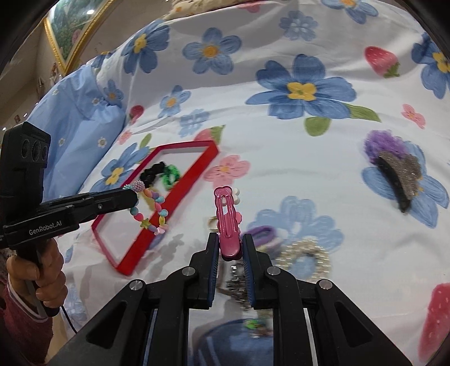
**Question:** What's the camera's distance to the pink clip in m?
**Answer:** 0.13 meters

**Question:** Does the pink clip fit in 0.03 meters of space side to side? True or false?
**Answer:** true

